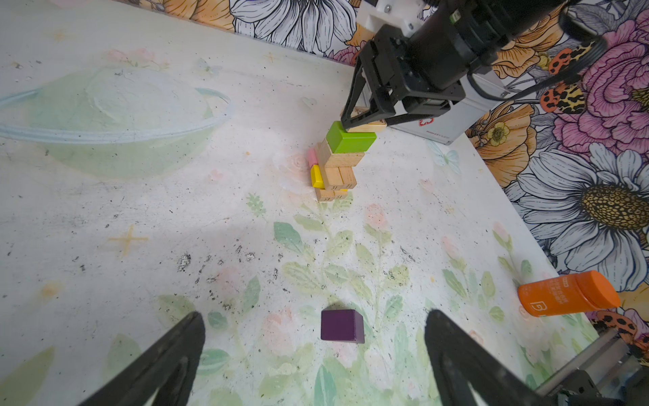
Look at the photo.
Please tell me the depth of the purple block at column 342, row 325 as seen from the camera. 0.261 m
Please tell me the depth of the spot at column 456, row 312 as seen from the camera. 0.355 m
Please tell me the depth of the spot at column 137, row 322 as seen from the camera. 0.212 m
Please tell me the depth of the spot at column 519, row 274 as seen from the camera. 0.458 m
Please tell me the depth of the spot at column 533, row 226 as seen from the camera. 0.612 m
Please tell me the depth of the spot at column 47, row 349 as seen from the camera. 0.184 m
